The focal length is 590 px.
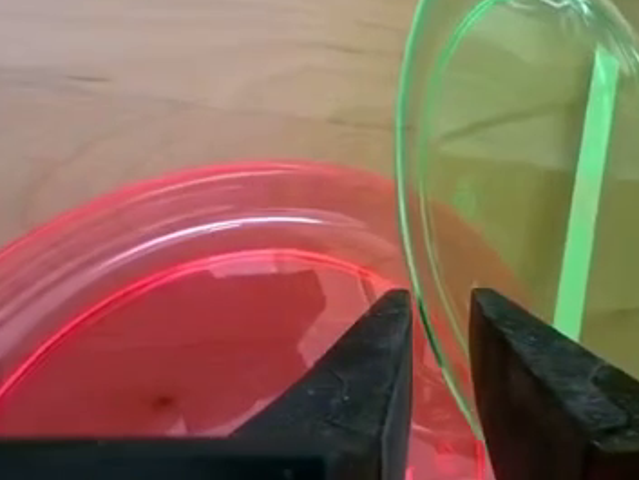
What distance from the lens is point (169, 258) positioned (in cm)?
11.5

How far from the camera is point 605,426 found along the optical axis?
5.8 centimetres

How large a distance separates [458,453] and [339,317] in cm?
5.0

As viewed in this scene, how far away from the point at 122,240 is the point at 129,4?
4.3 centimetres

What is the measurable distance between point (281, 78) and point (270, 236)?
3.3 cm

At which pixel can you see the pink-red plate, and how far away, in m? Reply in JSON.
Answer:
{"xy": [147, 307], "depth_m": 0.113}

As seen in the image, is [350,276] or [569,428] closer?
[569,428]

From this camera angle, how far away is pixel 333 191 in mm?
129

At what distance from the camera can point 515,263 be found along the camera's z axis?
0.504 ft

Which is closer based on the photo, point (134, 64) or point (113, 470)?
point (113, 470)

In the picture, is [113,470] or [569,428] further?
[569,428]

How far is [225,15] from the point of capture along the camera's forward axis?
11.8 centimetres

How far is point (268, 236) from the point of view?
123mm

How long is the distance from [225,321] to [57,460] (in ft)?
0.270

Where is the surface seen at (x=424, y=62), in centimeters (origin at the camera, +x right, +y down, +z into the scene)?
(2.6, -4.3, 14.0)

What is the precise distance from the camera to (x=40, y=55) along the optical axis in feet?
0.344

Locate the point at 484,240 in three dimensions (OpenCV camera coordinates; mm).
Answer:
(43, 0, 149)

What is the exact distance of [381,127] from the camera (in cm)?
13.4

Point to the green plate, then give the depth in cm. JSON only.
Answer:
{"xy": [583, 162], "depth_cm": 16.5}
